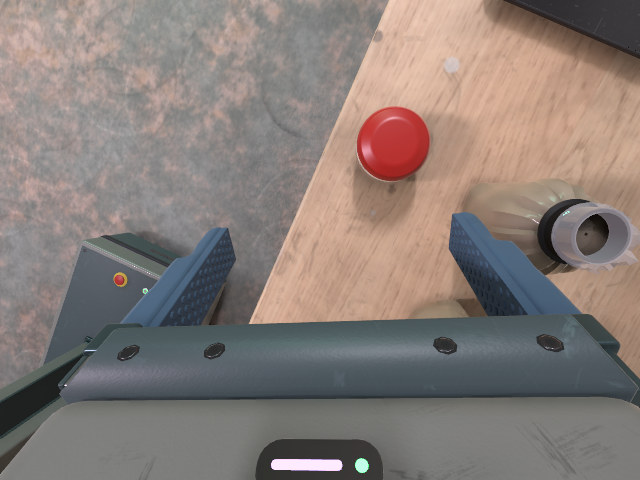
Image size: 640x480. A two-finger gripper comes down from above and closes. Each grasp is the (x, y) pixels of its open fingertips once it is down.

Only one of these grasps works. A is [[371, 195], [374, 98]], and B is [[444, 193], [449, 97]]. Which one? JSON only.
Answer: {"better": "A", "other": "misses"}

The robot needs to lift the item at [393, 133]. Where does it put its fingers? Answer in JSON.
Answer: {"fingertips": [[355, 117], [425, 177]]}

